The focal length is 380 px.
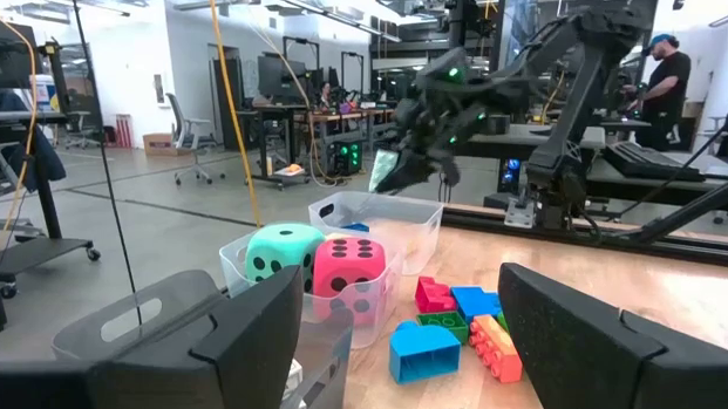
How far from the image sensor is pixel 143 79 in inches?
223.57

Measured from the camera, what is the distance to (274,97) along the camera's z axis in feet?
14.305

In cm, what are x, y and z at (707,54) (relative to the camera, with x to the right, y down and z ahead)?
(398.0, -173.7, 439.7)

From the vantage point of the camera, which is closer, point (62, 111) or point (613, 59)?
point (613, 59)

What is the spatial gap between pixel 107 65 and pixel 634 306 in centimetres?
721.5

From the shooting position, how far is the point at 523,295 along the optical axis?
91mm

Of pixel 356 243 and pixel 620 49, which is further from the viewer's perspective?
pixel 620 49

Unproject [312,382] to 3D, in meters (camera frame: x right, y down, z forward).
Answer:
(-0.035, 0.121, 0.255)

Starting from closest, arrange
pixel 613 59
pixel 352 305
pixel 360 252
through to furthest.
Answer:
1. pixel 352 305
2. pixel 360 252
3. pixel 613 59

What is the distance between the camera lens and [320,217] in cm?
64.7

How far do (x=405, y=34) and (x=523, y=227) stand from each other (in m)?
5.425

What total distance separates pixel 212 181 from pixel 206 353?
4.975 m

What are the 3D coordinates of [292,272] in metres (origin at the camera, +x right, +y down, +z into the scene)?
(-0.019, 0.018, 0.099)

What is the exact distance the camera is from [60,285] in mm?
2228

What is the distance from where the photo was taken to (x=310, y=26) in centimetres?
566.3

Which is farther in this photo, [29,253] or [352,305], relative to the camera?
[29,253]

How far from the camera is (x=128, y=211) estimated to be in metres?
3.540

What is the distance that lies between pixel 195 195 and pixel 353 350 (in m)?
4.141

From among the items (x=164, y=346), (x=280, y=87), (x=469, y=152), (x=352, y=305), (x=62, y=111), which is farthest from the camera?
(x=280, y=87)

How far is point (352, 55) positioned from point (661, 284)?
5.664m

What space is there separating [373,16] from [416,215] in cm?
559.6

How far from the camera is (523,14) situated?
4.024 feet

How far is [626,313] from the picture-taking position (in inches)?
2.87
